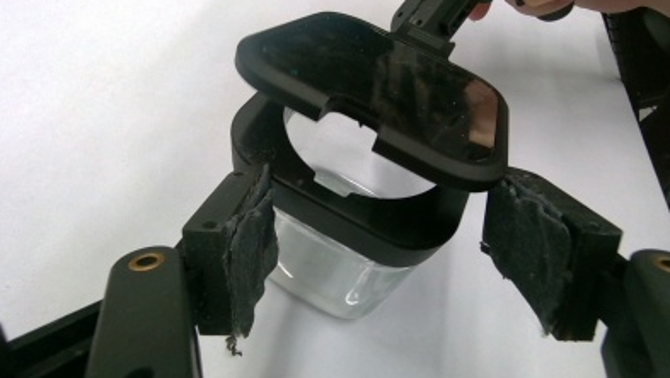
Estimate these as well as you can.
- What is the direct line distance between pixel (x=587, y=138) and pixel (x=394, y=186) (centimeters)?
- Roughly 16.8 centimetres in a straight line.
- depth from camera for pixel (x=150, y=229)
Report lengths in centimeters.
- I'd say 17.3 centimetres.
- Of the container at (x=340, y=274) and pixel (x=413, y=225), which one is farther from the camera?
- That would be the container at (x=340, y=274).
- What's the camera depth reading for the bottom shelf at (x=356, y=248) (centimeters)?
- This photo doesn't show any bottom shelf.
